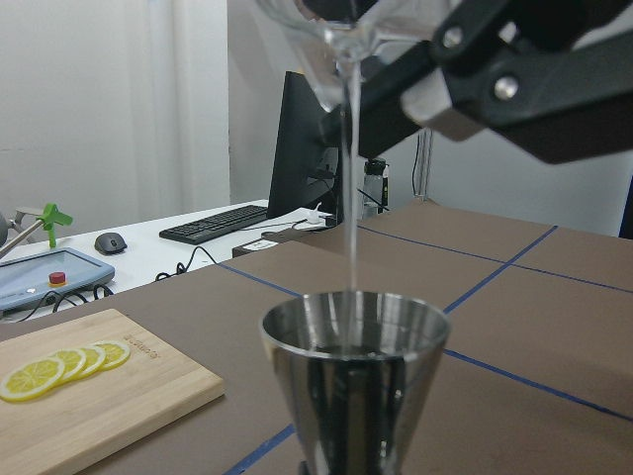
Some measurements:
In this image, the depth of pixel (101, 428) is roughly 15.5 inches.
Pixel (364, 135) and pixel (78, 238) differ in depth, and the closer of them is pixel (364, 135).
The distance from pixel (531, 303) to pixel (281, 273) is 16.3 inches.
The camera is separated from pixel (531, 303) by 28.7 inches.
